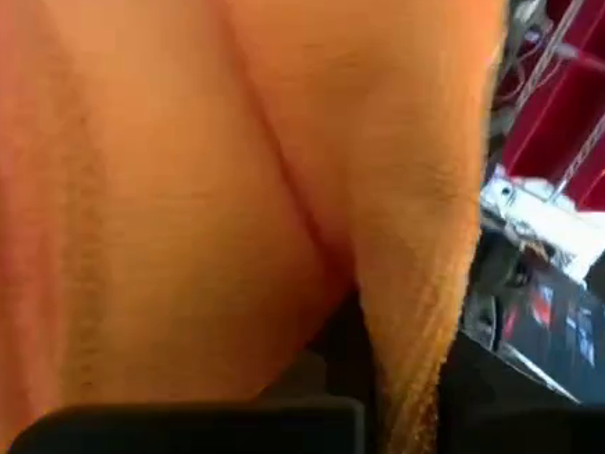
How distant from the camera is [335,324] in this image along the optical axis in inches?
3.30

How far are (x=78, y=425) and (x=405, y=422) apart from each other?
0.161 ft

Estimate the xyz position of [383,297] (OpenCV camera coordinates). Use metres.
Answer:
(0.015, 0.013, 0.082)

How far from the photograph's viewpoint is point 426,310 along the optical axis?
79 millimetres

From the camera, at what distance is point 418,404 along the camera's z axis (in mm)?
70

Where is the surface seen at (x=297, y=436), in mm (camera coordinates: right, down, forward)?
(0, 17, 35)

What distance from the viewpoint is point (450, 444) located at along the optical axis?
0.058 metres

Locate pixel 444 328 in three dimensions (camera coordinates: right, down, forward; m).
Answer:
(0.025, 0.018, 0.077)

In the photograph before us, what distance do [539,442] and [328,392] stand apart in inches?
1.19

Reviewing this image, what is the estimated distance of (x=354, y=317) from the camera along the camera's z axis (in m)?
0.086

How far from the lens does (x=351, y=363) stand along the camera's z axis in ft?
0.227

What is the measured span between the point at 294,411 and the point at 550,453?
0.021 meters

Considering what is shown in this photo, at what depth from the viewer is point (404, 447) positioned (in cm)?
6.8

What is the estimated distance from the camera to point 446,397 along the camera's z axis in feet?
0.199

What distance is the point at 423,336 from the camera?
7.3 centimetres
